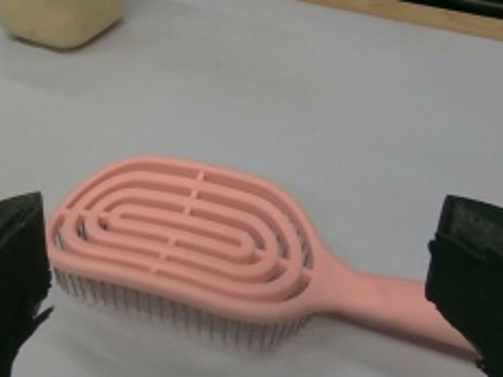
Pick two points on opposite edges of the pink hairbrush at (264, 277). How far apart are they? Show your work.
Physical span ≈ 6.4 cm
Edges: (245, 343), (288, 198)
Apparent span = √((288 − 245)² + (343 − 198)²) = 151 px
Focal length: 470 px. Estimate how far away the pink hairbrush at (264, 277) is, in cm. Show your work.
Depth = focal length × physical span / apparent span = 470 × 6.4 / 151 = 19.9 cm
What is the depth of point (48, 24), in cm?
34.7
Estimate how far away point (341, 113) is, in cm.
30.2
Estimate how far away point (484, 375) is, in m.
0.18
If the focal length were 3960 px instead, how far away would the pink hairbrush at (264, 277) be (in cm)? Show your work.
Depth = focal length × physical span / apparent span = 3960 × 6.4 / 151 = 167.8 cm
